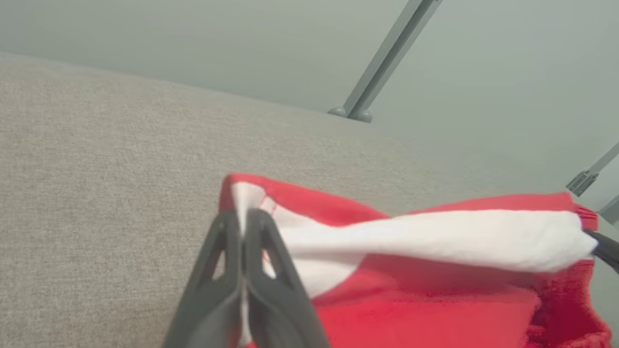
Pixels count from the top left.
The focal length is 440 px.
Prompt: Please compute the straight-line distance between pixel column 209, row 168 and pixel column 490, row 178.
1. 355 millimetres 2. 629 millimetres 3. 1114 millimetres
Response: 1. 355 millimetres

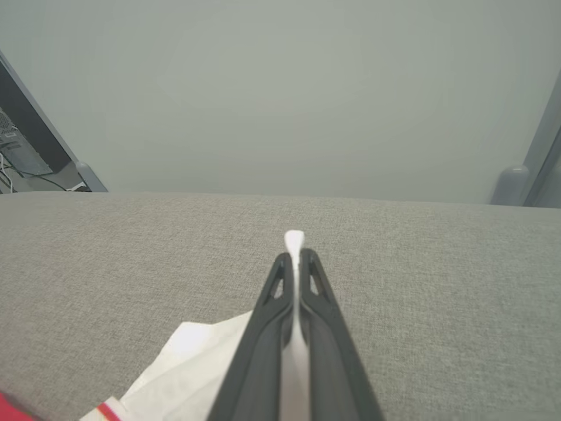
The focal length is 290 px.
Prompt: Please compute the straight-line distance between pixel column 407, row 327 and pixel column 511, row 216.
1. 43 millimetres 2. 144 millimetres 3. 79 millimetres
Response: 2. 144 millimetres

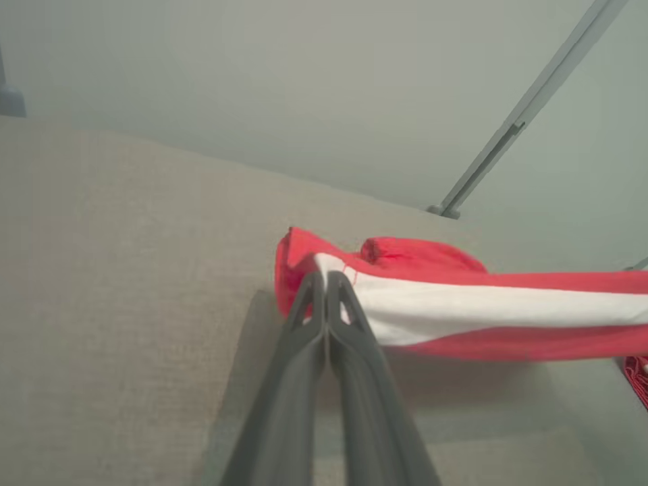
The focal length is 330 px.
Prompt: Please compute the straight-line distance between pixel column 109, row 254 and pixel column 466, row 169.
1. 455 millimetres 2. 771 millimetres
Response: 2. 771 millimetres

